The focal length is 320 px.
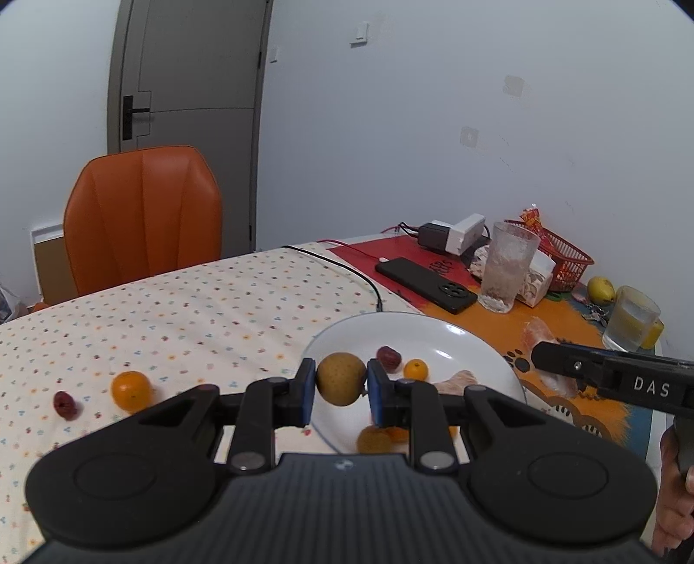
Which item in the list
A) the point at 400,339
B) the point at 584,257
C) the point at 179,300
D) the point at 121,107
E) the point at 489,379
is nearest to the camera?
the point at 489,379

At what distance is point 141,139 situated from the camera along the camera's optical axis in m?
1.316

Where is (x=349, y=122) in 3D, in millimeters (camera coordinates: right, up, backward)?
(26, 651, -1140)

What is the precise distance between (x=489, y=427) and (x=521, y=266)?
0.418 m

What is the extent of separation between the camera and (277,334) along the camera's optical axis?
361 millimetres

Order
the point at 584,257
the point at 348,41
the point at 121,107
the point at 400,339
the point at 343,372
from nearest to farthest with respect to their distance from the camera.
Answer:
the point at 343,372 < the point at 400,339 < the point at 584,257 < the point at 348,41 < the point at 121,107

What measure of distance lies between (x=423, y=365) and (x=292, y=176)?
56.54 inches

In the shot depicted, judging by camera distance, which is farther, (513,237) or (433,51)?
(433,51)

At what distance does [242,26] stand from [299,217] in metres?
1.228

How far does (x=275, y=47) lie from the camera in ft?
4.586

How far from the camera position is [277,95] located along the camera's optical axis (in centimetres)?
148.6

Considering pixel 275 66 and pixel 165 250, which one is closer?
pixel 165 250

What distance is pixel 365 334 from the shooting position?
0.337 meters

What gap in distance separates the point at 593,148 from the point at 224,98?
1758mm

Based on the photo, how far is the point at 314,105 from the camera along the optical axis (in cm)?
127.6

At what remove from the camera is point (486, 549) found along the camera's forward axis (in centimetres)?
3.4

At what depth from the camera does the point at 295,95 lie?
1.370 metres

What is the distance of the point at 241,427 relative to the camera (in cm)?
7.3

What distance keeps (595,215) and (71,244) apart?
1.319 m

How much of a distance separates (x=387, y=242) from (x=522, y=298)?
0.302 metres

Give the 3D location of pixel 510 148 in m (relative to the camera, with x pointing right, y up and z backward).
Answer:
(0.438, 0.372, -0.706)

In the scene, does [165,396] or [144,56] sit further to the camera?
[144,56]

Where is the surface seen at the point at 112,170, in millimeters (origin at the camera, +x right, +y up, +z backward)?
(-664, 343, -704)
